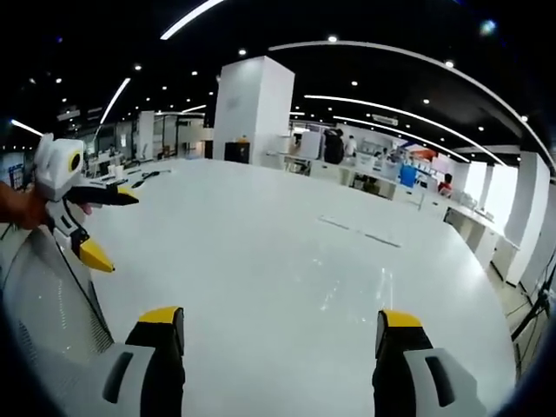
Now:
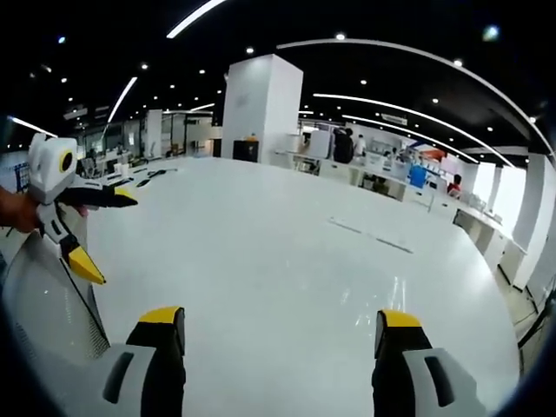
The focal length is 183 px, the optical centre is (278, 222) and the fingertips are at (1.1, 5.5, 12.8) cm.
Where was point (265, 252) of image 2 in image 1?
[259, 249]
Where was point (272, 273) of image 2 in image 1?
[266, 269]
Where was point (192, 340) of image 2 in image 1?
[192, 341]
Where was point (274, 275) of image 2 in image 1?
[269, 272]
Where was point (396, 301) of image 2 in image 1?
[384, 295]
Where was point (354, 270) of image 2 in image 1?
[344, 265]
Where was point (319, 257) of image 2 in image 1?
[311, 253]
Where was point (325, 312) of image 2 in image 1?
[319, 307]
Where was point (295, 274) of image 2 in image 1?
[289, 270]
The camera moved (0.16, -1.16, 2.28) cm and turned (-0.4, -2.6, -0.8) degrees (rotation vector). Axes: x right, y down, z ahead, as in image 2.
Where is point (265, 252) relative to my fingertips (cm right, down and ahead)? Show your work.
In image 1: (259, 249)
Lens distortion: small
Corrected for the turn = (259, 249) rotated by (0.4, 2.6, 0.8) degrees = (267, 247)
Parallax in y = 247 − 252 = -5 px, too small to triangulate
Depth ≈ 37.4 cm
Right of the camera = (x − centre x) × depth ÷ focal length = (265 − 278) × 37.4 ÷ 183 = -2.7 cm
Down from the camera = (y − centre y) × depth ÷ focal length = (252 − 222) × 37.4 ÷ 183 = 6.1 cm
Offset = (right, down, depth) − fingertips = (-2.7, 6.1, 37.4) − (1.1, 5.5, 12.8) = (-3.8, 0.6, 24.6) cm
Is that point where the fingertips would close? no
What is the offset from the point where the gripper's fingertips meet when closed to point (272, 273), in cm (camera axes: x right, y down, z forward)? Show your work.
In image 1: (266, 269)
Lens distortion: small
Corrected for the turn = (266, 269) rotated by (0.4, 2.6, 0.8) degrees = (274, 267)
Parallax in y = 267 − 273 = -6 px, too small to triangulate
Depth ≈ 31.9 cm
Right of the camera ≈ -1.2 cm
Down from the camera ≈ 9.1 cm
Offset = (right, down, depth) − fingertips = (-1.2, 9.1, 31.9) − (1.1, 5.5, 12.8) = (-2.3, 3.6, 19.1) cm
Is that point where the fingertips would close? no
